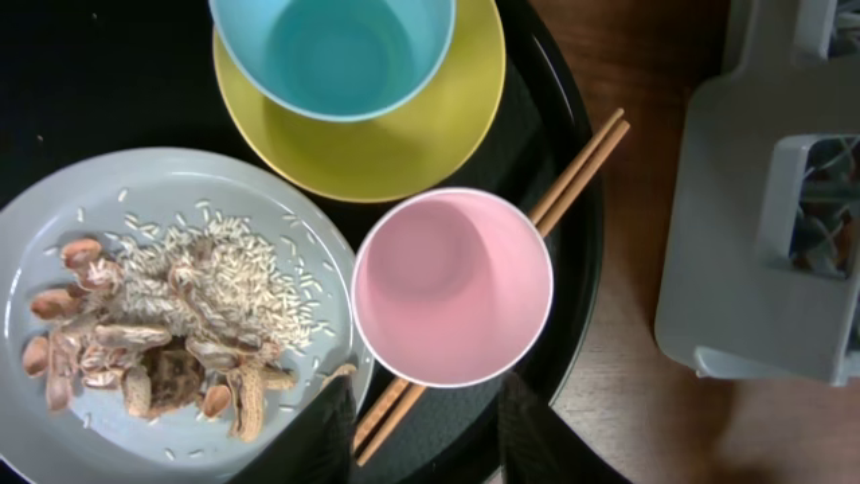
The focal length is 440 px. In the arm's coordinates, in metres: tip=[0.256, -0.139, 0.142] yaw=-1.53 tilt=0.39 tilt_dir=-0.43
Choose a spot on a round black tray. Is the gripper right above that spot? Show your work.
Round black tray: at (109, 89)
Where the gripper would land: (383, 283)
Gap right in the picture ≈ -0.129 m
Gap up in the picture ≈ 0.092 m
Picture right, in the arm's axes = (cos(yaw), sin(yaw)) = (cos(-1.53), sin(-1.53)) = (0.041, -0.999)
Picture up, in the arm's axes = (-sin(yaw), cos(yaw)) = (0.999, 0.041)
Move = gap right * picture right + gap up * picture up = -0.129 * (0.041, -0.999) + 0.092 * (0.999, 0.041) = (0.087, 0.133) m
New position = tip + move = (0.256, -0.139) + (0.087, 0.133) = (0.343, -0.006) m
Length of the move = sqrt(0.087^2 + 0.133^2) = 0.159 m
Lined up (within 0.02 m)? 0.159 >= 0.02, so no
